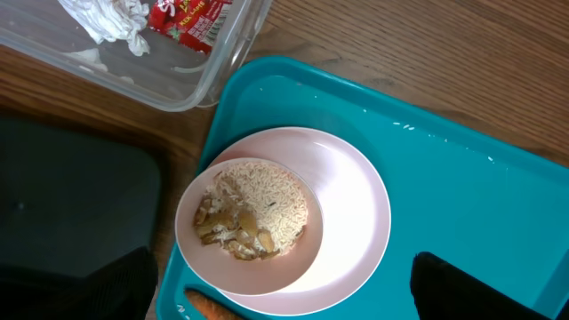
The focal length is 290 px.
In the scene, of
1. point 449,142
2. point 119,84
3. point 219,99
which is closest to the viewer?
point 119,84

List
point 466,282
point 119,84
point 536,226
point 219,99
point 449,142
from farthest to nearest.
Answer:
point 536,226 → point 449,142 → point 219,99 → point 119,84 → point 466,282

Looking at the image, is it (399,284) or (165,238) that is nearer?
(165,238)

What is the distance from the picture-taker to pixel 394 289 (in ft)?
1.02

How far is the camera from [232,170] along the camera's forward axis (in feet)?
0.84

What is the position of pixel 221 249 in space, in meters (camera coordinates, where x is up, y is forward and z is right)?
(-0.081, 0.266, -0.059)

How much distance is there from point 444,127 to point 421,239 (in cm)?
11.8

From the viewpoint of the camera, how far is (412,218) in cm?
29.4

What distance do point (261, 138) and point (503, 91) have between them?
9.31 inches

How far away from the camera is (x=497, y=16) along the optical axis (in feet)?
0.85

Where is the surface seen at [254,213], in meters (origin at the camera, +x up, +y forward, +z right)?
(-0.046, 0.255, -0.027)

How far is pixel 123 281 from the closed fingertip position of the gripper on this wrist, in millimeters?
46

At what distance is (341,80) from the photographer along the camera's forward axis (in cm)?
24.9

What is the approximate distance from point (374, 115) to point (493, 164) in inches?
5.33

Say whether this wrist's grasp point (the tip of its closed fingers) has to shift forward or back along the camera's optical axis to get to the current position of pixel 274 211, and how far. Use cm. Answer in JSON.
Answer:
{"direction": "forward", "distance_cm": 16.3}

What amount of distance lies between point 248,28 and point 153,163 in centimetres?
14.8

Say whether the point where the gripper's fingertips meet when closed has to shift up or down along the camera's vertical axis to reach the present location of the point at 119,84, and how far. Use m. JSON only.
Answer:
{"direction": "up", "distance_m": 0.074}

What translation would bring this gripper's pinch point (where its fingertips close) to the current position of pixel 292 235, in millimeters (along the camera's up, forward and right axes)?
(-34, 170, 8)

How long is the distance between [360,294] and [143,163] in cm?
25.9

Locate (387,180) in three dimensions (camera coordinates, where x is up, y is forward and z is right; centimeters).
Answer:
(-1.8, 28.4, 10.0)

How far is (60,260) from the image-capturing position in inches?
10.92

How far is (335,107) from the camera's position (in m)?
0.27

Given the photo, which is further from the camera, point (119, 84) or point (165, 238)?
point (165, 238)

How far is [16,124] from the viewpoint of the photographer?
0.25 meters

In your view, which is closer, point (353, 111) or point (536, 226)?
point (353, 111)

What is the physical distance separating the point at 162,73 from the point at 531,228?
402 millimetres

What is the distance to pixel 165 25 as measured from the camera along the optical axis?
0.685 ft
